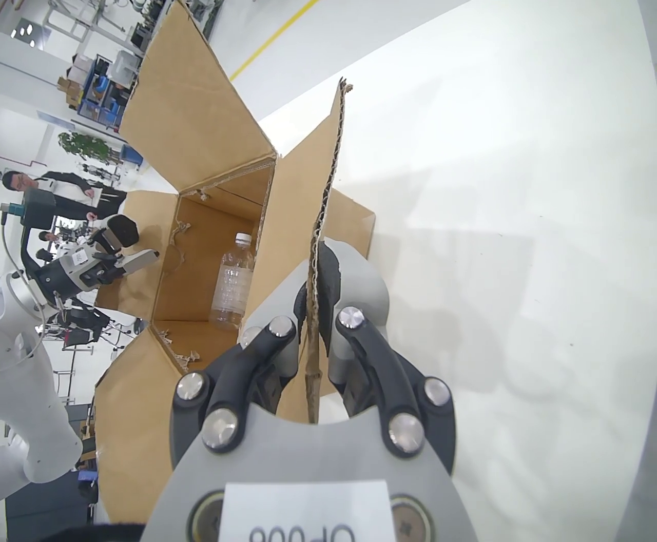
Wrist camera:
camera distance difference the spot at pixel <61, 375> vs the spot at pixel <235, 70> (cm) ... 169
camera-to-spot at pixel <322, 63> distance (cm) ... 151
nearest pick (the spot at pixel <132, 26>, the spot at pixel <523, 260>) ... spot at pixel <523, 260>
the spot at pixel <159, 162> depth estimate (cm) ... 36
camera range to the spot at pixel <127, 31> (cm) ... 396
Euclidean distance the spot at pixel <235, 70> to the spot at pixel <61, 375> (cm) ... 602
